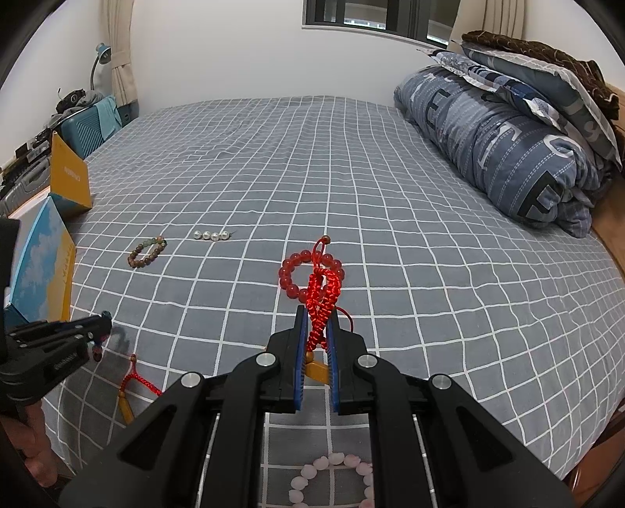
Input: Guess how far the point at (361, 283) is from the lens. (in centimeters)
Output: Approx. 27.2 centimeters.
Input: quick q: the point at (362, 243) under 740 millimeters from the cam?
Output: Yes.
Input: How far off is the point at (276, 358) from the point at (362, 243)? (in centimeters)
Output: Approx. 26.5 centimeters.
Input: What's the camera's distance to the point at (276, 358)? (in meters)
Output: Approx. 0.073 meters.
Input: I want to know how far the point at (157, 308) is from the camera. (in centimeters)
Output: Approx. 22.2 centimeters.
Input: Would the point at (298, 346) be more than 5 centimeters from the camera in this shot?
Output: Yes.
